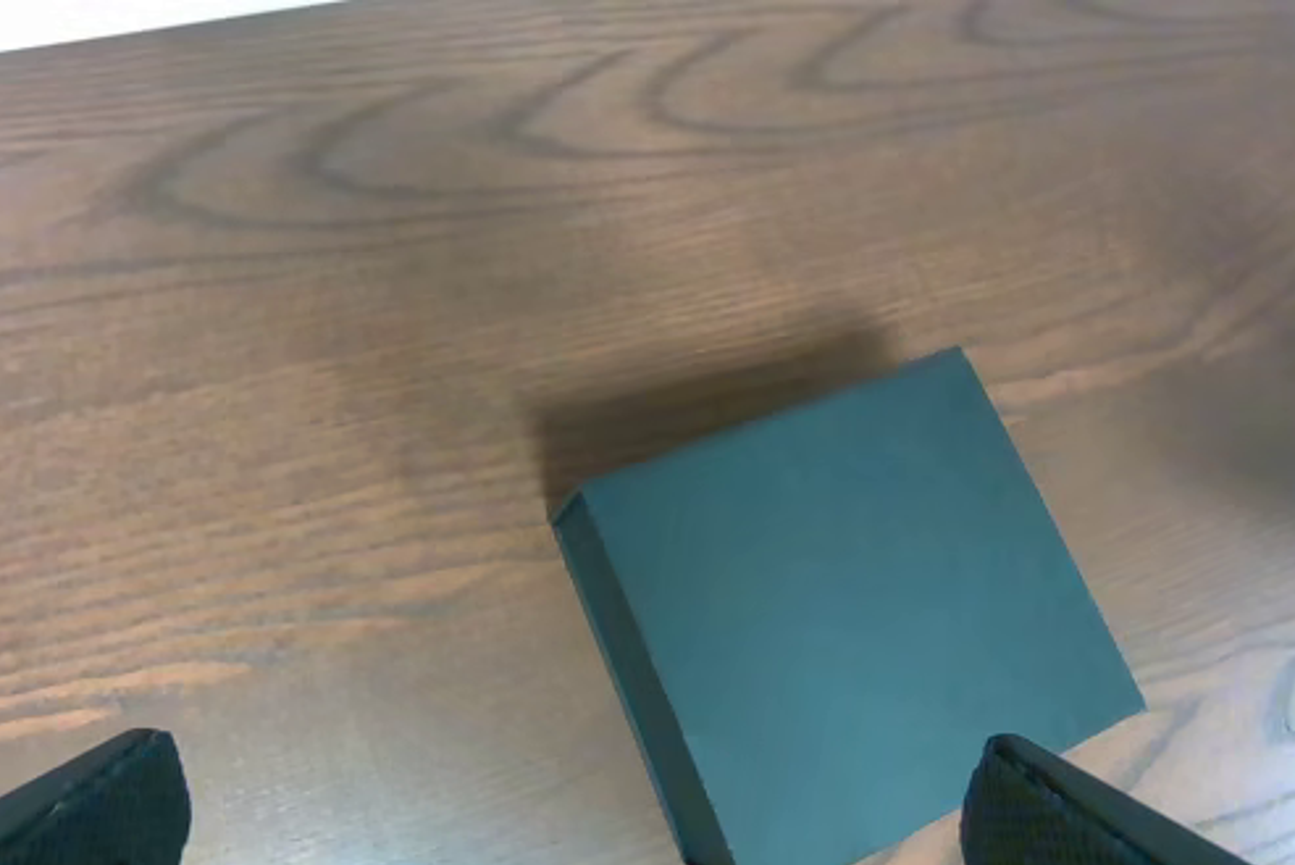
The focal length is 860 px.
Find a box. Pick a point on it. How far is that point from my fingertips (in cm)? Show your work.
Where the fingertips would meet: at (559, 777), depth: about 9.5 cm
Box: at (839, 603), depth: about 36.1 cm
Forward = object depth - fingertip depth = 36.1 - 9.5 = 26.6 cm
Right of the fingertips: about 11.5 cm
Down from the fingertips: about 2.0 cm
Total distance = sqrt(forward^2 + right^2 + down^2) = sqrt(26.6^2 + 11.5^2 + 2.0^2) = 29.0 cm
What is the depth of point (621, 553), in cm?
35.2
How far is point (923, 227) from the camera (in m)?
0.52
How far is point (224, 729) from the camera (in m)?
0.39
